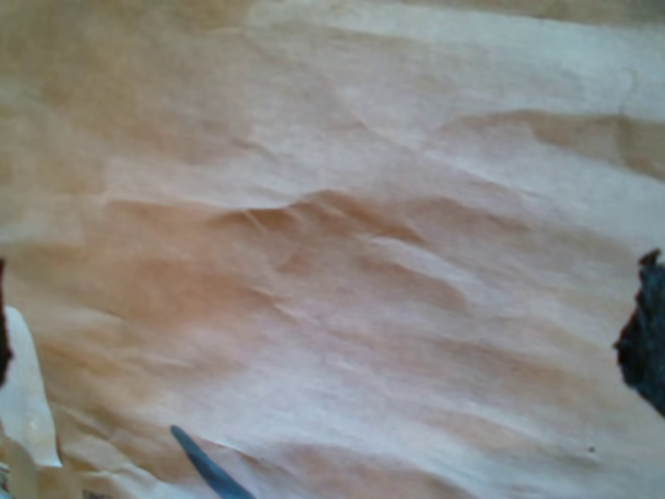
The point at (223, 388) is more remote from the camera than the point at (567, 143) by 12.5 centimetres.
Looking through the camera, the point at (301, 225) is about 21.5 centimetres away.
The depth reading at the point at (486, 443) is 25.0 centimetres.
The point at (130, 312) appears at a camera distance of 28.2 centimetres.
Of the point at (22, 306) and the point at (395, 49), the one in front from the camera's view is the point at (395, 49).
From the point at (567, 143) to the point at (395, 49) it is 5.0 centimetres.
